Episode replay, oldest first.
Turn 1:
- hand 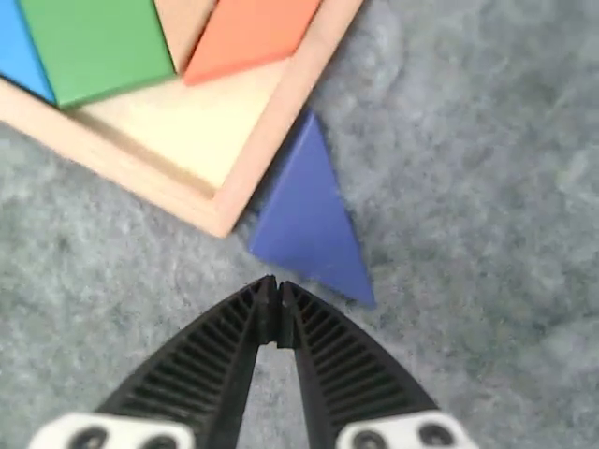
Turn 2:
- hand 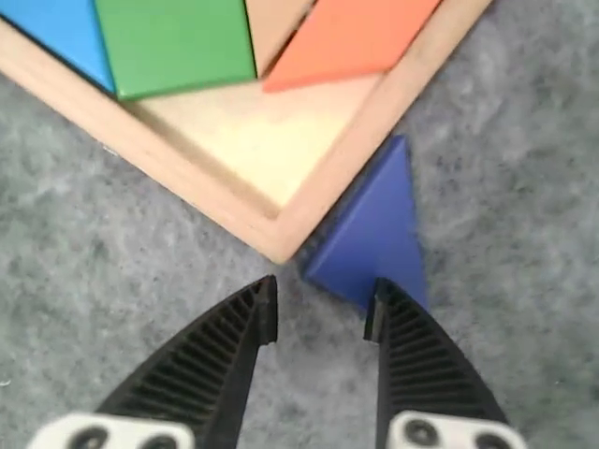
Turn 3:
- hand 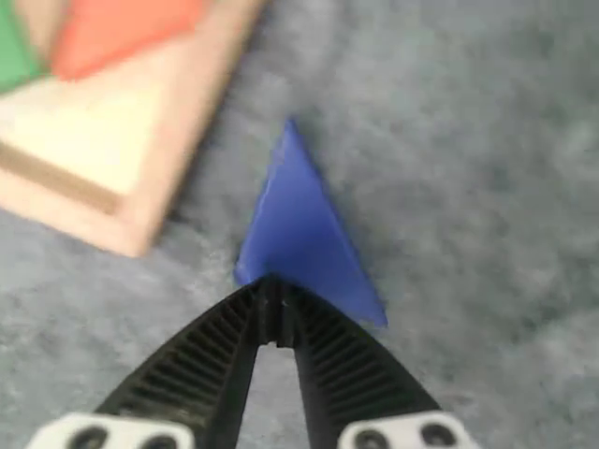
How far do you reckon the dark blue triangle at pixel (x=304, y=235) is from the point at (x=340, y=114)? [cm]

Best guess: 3.5 cm.

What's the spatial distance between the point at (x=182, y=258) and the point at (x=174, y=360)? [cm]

I'd say 3.9 cm.

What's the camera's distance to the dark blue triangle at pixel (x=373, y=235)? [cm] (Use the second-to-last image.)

I'd say 12.1 cm.

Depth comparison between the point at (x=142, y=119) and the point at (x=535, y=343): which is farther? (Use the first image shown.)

That's the point at (x=535, y=343).

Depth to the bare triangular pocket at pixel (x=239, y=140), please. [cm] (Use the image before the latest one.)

It's roughly 11.8 cm from the lens.

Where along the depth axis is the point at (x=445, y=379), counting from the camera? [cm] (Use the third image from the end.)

It's 15.7 cm away.

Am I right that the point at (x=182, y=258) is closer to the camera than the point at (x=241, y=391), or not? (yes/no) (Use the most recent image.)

No.

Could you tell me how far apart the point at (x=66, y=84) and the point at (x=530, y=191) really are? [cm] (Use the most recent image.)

Close to 12.5 cm.

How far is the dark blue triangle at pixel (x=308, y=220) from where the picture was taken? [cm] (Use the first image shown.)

13.9 cm or so.

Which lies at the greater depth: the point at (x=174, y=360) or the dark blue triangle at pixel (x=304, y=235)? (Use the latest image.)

Looks like the dark blue triangle at pixel (x=304, y=235).

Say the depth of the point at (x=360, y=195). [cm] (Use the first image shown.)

It's about 14.3 cm away.

